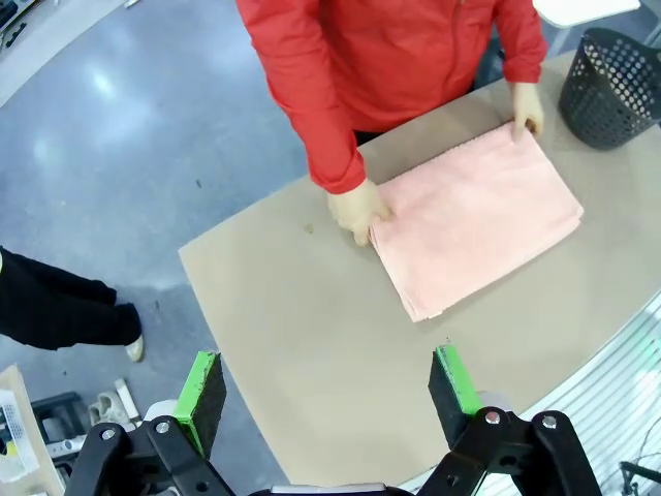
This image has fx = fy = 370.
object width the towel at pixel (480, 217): 25.4 cm
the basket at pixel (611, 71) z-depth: 63.7 cm
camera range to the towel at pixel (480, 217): 65.1 cm
